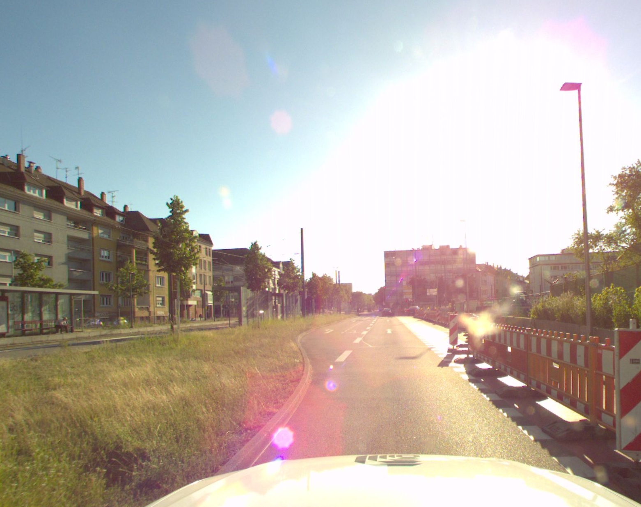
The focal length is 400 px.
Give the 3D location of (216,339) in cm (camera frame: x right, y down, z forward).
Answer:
(-442, 379, 1807)

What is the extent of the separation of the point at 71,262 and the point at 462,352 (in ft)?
196

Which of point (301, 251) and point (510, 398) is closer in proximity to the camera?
point (510, 398)

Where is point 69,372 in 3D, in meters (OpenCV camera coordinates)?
(-5.45, 2.65, 9.57)

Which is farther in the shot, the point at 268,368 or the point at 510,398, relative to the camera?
the point at 268,368

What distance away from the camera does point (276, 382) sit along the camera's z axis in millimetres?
7665

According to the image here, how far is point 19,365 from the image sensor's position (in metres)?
10.5

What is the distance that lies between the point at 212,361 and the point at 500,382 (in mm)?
7401

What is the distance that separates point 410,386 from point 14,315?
27.0 metres

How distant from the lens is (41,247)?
2104 inches

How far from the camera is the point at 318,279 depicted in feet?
153

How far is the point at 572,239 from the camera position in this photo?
5028 cm

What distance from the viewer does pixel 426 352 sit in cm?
1300

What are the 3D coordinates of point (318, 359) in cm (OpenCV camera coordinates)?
(0, 313, 1168)

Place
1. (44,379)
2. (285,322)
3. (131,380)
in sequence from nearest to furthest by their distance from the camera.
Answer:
1. (131,380)
2. (44,379)
3. (285,322)

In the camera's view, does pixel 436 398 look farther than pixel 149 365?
No

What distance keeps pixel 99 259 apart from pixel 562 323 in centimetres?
6304

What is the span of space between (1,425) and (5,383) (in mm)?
3526

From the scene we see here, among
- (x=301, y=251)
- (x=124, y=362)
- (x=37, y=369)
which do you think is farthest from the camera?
(x=301, y=251)

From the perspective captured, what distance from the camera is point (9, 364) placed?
1051 cm

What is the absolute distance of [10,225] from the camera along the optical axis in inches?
1968

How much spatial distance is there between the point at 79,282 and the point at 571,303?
62.0 meters

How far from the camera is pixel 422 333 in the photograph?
22.8 metres
